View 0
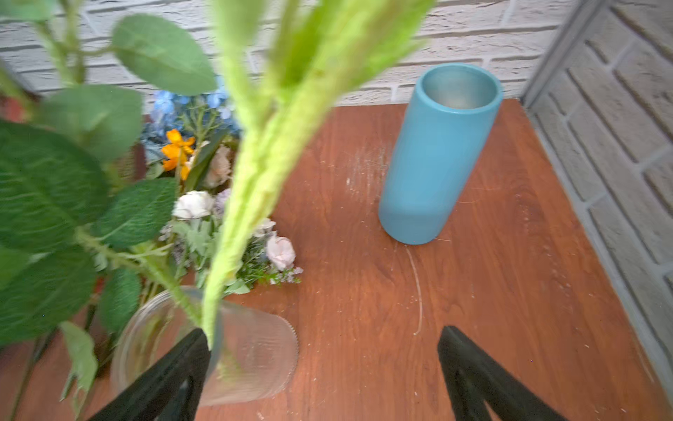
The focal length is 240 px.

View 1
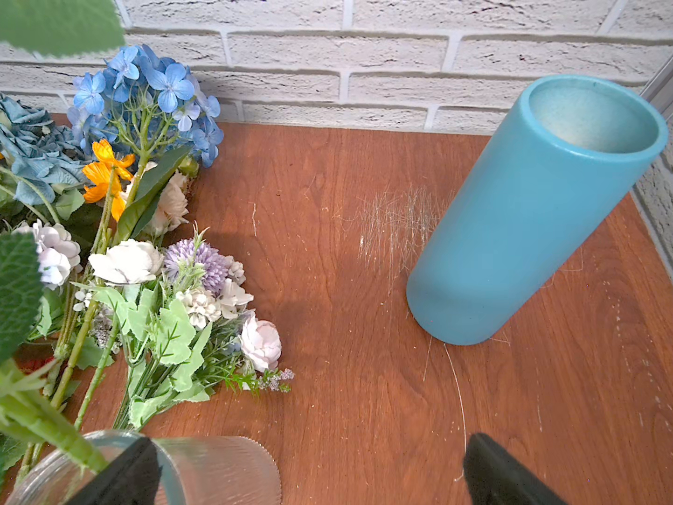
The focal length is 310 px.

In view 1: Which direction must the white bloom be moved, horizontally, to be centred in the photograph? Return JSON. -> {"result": "right"}
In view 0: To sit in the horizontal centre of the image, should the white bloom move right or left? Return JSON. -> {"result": "right"}
